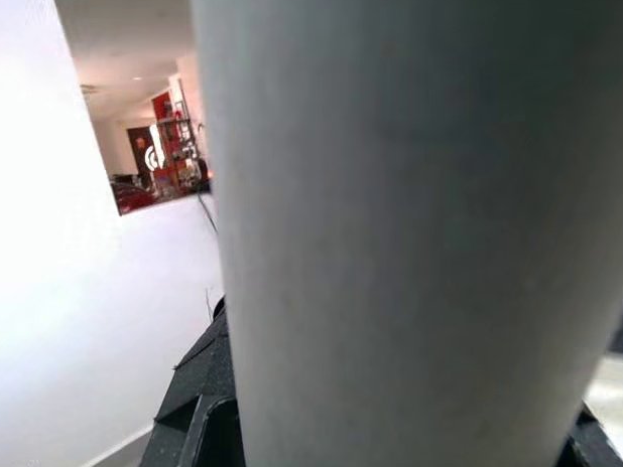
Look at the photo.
From the surface at 505,60, how far is the surface at 444,79? Use a full sentence.
The estimated distance from the surface at 444,79 to the surface at 505,60 is 6 mm.
Tell me the distance between the camera and the surface at 206,357. Use a full sentence.
The photo places the surface at 206,357 at a depth of 75 mm.
Measure the surface at 411,278 to the surface at 622,46, straight line. Use a full sentence.
The 3D distance between the surface at 411,278 and the surface at 622,46 comes to 31 mm.
Check whether the distance from the camera to the surface at 195,426 exceeds 150 mm.
no
